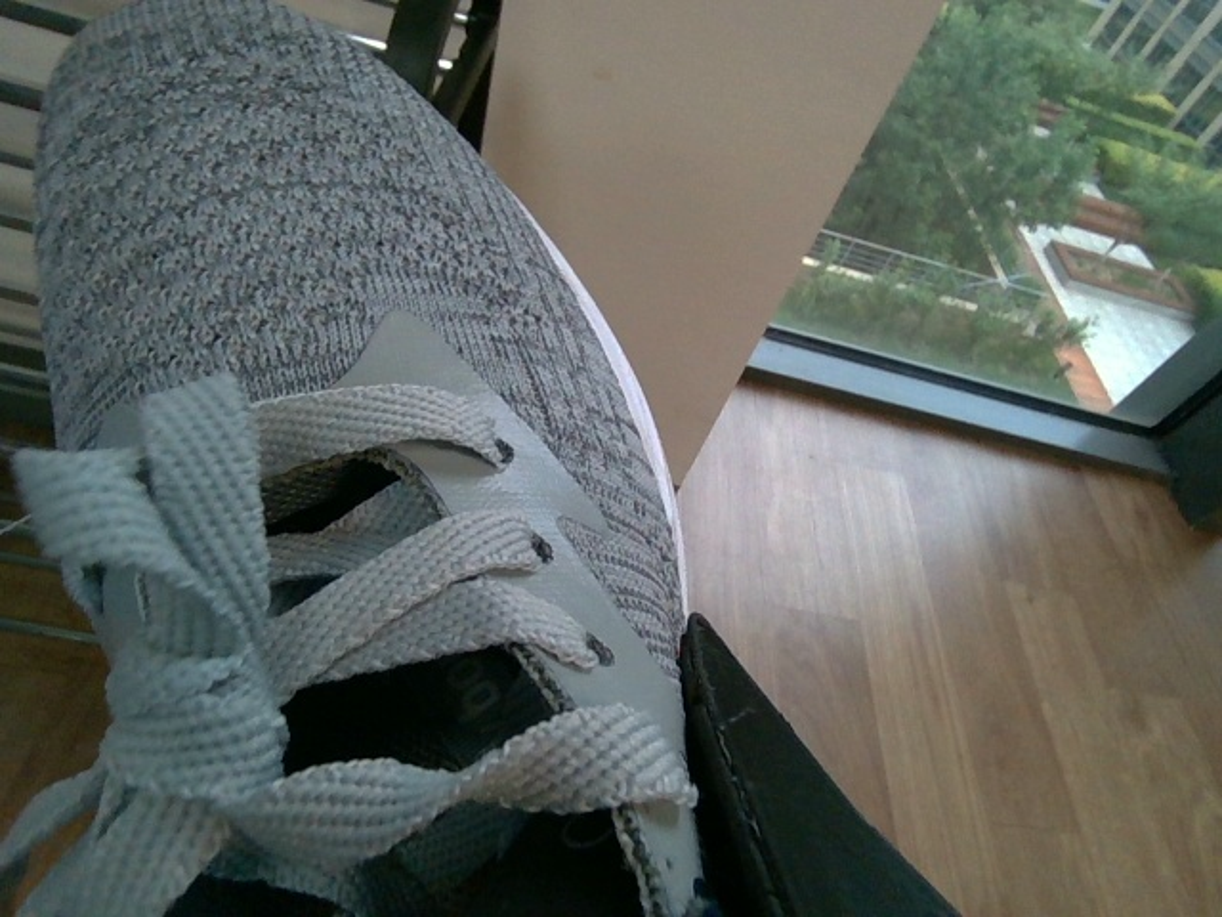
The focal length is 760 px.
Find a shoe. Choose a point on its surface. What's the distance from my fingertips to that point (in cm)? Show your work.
Where the fingertips would meet: at (671, 638), depth ≈ 10.0 cm
Shoe: at (354, 511), depth ≈ 7.9 cm
Ahead = object depth − fingertip depth = 7.9 − 10.0 = -2.1 cm
Right of the fingertips ≈ -3.5 cm
Down from the fingertips ≈ -1.8 cm
Total distance = √(ahead² + right² + down²) = √((-2.1)² + (-3.5)² + (-1.8)²) = 4.5 cm
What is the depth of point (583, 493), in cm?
9.1
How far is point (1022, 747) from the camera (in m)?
0.71
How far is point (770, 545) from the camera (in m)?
0.79
